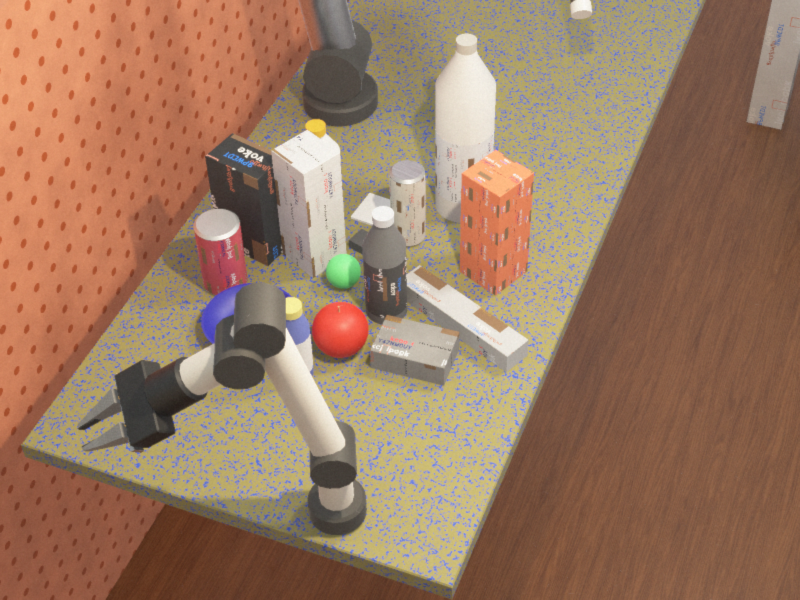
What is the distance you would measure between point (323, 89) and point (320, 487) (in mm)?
806

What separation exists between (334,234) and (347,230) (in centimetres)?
9.5

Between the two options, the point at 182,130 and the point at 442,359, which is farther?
the point at 182,130

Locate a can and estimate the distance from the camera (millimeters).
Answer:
(220,250), 1942 millimeters

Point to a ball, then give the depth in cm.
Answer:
(343, 271), 198.4 cm

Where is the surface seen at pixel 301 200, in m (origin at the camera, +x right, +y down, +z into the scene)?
(-0.140, -0.141, 1.935)

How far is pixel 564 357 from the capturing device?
10.158ft

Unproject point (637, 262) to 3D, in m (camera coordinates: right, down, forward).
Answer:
(0.576, -0.091, 3.305)

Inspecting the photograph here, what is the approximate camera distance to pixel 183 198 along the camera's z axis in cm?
254.6

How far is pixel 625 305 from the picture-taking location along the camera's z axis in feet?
10.52

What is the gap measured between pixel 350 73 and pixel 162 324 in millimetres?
536

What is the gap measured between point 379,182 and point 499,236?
0.33m

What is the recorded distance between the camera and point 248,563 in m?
2.73

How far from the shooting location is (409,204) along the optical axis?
2013 mm

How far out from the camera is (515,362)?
190.5 centimetres

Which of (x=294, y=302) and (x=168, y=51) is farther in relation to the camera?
(x=168, y=51)

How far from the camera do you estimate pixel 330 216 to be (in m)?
1.98

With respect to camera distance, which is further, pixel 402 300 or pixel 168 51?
pixel 168 51

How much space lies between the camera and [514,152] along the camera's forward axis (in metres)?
2.23
